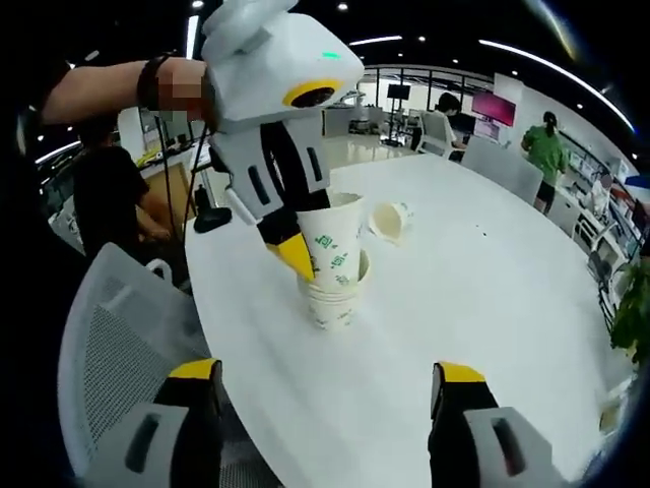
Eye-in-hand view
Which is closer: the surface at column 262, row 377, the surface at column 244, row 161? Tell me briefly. I'd say the surface at column 244, row 161.
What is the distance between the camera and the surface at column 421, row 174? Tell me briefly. 27 in or so.
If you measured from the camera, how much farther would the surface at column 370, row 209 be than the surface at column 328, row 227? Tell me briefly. It's 13 in farther away.
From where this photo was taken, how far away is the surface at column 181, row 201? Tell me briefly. It's about 56 in away.
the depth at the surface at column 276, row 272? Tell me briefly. It's roughly 13 in from the lens.
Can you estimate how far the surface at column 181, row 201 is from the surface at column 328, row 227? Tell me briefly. About 72 in.
